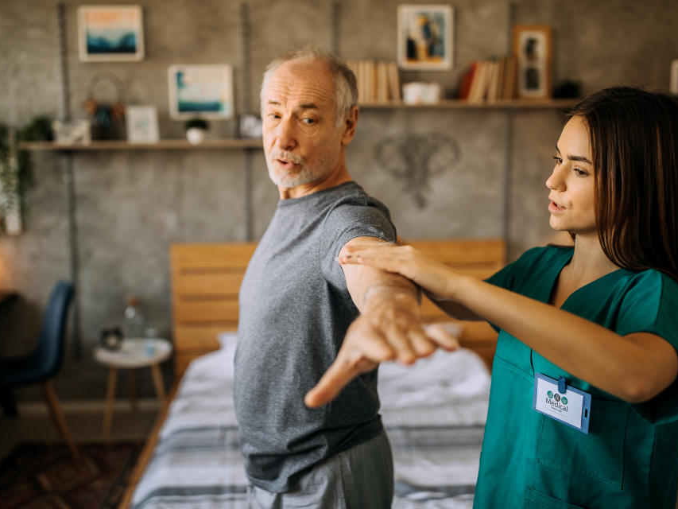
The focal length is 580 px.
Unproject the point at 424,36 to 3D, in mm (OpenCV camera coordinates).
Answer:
(529, -1339, 3559)

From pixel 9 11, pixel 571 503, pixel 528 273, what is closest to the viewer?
pixel 571 503

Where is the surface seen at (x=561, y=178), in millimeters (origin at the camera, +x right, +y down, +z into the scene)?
(363, -124, 943)

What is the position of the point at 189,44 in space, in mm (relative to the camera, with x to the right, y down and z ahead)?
(-912, -1278, 3525)

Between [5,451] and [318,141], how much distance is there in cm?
305

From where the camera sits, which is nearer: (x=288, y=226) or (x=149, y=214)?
(x=288, y=226)

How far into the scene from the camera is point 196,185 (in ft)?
12.0

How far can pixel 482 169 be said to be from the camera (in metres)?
3.73

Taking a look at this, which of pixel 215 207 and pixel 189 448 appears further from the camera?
pixel 215 207

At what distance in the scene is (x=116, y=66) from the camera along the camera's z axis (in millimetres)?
3517

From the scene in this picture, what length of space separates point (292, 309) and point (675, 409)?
633 millimetres

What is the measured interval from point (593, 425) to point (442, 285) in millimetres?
385

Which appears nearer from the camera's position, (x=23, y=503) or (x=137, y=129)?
(x=23, y=503)

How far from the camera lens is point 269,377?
3.71 ft

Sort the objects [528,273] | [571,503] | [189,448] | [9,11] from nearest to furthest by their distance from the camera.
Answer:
1. [571,503]
2. [528,273]
3. [189,448]
4. [9,11]

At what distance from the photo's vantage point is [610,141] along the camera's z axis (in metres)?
0.89

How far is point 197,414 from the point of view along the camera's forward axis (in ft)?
8.58

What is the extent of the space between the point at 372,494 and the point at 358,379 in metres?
0.26

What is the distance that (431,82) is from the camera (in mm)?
3608

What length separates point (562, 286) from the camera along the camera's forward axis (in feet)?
3.45

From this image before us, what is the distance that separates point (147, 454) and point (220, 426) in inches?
16.1

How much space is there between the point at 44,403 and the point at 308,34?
9.47 ft

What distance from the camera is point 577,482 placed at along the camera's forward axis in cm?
94
